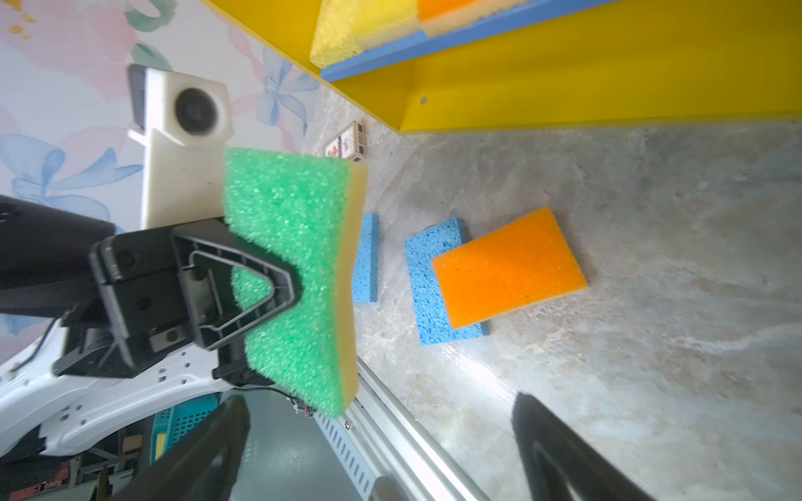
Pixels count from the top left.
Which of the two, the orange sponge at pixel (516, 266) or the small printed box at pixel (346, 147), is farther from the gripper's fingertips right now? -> the small printed box
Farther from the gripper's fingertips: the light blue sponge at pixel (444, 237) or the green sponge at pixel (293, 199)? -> the light blue sponge
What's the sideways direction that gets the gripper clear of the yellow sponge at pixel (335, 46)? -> right
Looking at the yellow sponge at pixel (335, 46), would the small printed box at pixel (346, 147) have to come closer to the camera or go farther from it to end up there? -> closer
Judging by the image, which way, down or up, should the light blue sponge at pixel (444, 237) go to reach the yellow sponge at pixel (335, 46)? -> up
